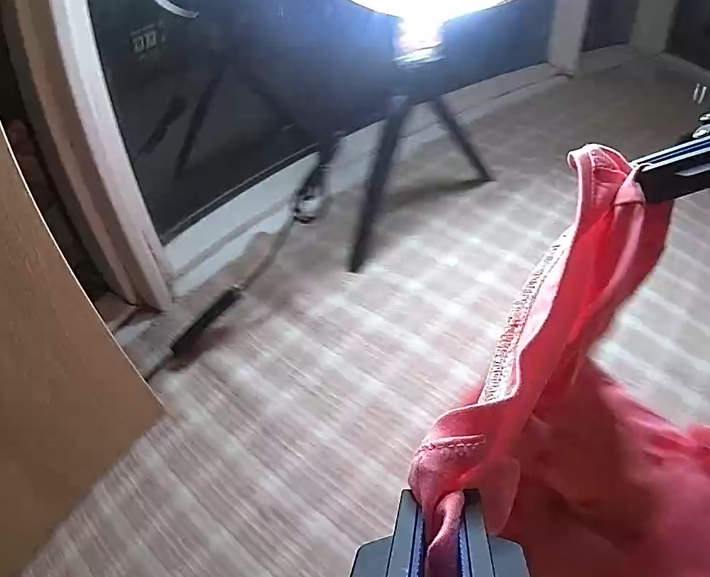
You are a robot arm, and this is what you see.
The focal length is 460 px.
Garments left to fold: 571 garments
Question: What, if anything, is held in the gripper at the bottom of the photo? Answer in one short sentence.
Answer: It is holding the edge of a pinkish-red piece of cloth.

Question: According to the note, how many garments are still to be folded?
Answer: 571 garments

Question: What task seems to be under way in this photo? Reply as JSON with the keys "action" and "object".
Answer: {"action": "handling or spreading out", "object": "piece of fabric"}

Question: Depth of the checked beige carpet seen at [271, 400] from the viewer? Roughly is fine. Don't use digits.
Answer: Thirty-one centimetres.

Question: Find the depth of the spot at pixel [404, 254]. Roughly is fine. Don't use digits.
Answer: Forty-one centimetres.

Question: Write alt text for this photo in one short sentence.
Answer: Two grippers hold up a pinkish-red cloth near a bright light on a tripod.

